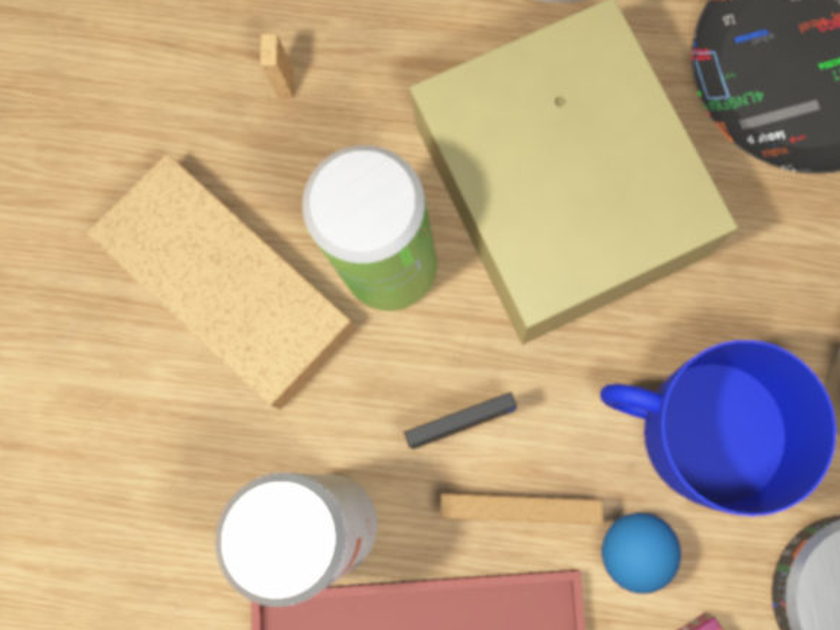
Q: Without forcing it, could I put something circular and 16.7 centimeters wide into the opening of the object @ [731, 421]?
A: no
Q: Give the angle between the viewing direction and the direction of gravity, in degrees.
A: around 10 deg
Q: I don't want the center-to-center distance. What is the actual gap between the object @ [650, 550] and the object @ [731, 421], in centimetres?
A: around 1.6 centimeters
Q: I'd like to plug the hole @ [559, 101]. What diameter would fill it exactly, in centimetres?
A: around 0.6 centimeters
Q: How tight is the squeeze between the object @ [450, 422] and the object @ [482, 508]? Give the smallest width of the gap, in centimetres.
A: around 2.7 centimeters
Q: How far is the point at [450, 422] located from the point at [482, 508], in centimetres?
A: around 4.7 centimeters
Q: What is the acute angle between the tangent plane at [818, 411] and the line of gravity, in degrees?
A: around 1 deg
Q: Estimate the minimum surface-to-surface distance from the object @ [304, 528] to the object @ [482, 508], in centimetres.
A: around 3.4 centimeters
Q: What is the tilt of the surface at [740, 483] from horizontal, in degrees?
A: around 0 deg
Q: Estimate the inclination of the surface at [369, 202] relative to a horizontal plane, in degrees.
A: around 0 deg
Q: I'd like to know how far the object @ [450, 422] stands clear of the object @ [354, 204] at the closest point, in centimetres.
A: around 6.6 centimeters
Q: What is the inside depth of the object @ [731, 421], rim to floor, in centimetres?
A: around 6.9 centimeters
